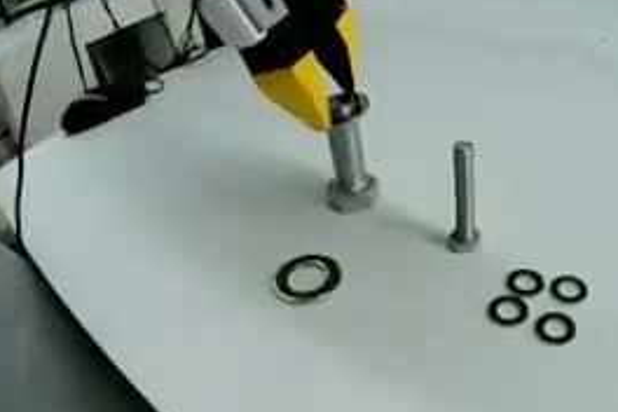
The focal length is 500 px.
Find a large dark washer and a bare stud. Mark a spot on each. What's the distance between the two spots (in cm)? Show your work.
Large dark washer: pixel (310, 279), depth ~ 25.7 cm
Bare stud: pixel (464, 193), depth ~ 23.8 cm
Offset across the image ~ 8.8 cm
Depth offset = 25.7 - 23.8 = 1.9 cm
Total distance = sqrt(offset across the image**2 + depth offset**2) = sqrt(8.8**2 + 1.9**2) = 9.0 cm
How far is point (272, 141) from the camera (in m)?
0.394
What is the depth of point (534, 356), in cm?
19.5
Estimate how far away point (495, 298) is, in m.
0.225
